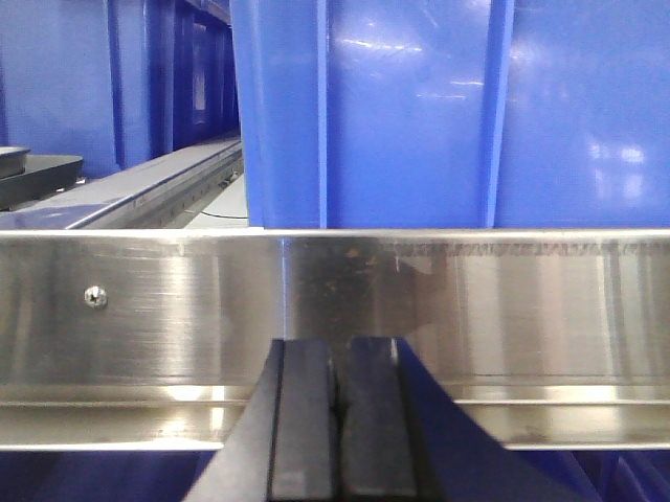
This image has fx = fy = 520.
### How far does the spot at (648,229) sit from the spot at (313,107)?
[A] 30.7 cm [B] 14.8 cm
[B] 14.8 cm

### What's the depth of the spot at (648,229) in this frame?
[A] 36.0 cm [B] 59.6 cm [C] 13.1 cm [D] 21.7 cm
[D] 21.7 cm

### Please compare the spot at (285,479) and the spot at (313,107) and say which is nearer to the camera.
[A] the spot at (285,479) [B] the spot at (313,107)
[A] the spot at (285,479)

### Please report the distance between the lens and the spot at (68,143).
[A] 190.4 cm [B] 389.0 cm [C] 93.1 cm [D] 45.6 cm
[D] 45.6 cm

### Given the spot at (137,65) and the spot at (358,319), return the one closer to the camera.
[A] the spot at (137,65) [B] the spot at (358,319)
[B] the spot at (358,319)

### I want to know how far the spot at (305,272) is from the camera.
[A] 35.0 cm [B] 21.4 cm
[B] 21.4 cm

